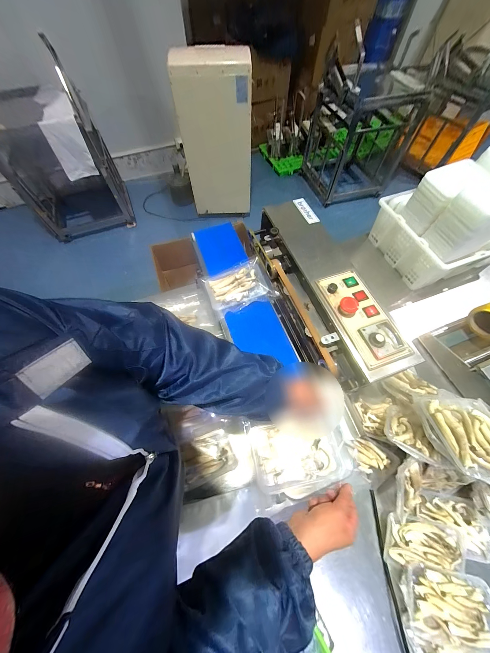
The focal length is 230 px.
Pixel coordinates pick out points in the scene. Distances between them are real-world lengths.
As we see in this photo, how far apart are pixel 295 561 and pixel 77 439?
1.072 ft

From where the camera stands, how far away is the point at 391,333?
0.47 metres

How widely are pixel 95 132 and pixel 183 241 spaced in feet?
4.37

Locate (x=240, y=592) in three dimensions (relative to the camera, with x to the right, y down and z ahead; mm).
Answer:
(-6, 335, 285)

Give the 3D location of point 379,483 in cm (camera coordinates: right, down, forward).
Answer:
(33.3, 38.8, 55.9)

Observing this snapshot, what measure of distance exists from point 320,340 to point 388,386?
321mm

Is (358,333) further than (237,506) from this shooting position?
No

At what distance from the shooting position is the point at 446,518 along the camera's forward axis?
0.53m

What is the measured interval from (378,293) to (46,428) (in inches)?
43.48

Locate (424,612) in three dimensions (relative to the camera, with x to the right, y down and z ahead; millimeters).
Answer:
(356, 568, 449)

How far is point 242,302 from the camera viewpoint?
24.04 inches

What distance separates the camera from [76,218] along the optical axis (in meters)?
2.21

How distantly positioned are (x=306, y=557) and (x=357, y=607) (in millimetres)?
376

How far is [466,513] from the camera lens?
539 millimetres

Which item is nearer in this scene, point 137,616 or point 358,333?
point 137,616

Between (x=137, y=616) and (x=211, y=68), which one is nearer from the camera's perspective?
(x=137, y=616)

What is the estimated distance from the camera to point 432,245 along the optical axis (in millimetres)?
731

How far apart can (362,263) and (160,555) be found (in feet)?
3.76

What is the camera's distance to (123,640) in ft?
0.56

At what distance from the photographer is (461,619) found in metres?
0.44

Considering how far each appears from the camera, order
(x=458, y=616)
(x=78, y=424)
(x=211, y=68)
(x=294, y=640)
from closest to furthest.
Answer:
(x=78, y=424), (x=294, y=640), (x=458, y=616), (x=211, y=68)

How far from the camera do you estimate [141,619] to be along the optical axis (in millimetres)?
190

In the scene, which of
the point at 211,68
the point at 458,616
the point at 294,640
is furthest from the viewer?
the point at 211,68
